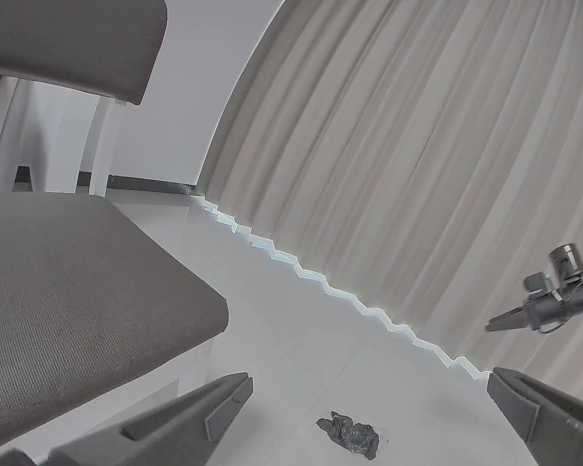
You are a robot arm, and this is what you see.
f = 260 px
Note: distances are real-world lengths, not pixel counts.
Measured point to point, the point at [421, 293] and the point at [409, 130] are 3 feet apart.
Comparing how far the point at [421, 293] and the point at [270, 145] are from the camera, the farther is the point at [270, 145].
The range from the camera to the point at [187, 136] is 6 feet.
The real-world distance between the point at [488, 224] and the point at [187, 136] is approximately 7 feet.
